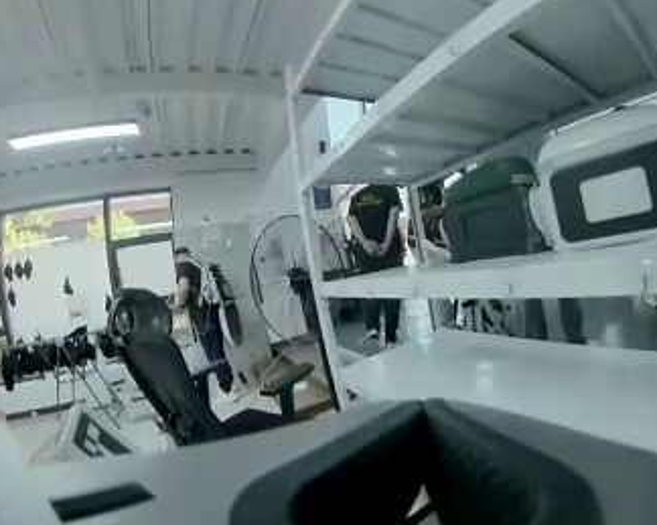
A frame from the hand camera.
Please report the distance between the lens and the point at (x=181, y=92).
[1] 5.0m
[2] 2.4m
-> 2
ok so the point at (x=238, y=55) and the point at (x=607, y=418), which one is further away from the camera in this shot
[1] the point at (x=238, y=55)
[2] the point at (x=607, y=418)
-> 1
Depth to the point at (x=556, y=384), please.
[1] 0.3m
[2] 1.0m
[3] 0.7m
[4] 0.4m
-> 3
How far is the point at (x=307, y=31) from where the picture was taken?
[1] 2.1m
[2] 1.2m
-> 1
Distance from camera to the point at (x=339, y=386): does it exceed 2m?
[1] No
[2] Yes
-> 1
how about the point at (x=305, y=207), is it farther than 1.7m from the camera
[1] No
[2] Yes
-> 1
